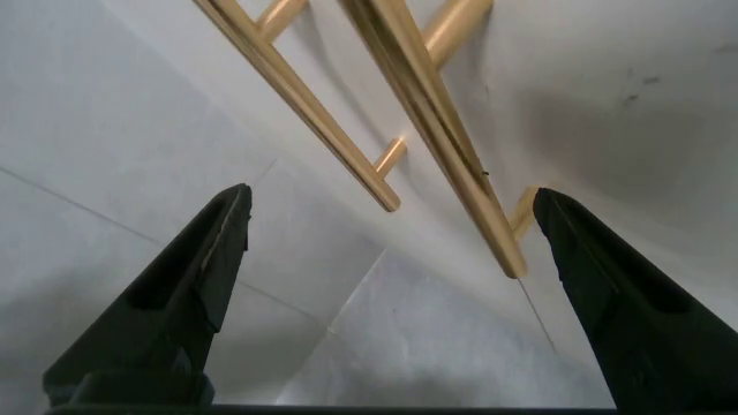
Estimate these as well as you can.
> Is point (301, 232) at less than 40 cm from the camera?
No.
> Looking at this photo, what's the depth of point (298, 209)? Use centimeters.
About 67.8 cm.
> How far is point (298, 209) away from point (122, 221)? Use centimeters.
About 26.7 cm.
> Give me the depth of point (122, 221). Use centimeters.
About 50.5 cm.
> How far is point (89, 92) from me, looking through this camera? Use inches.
About 17.2 in.
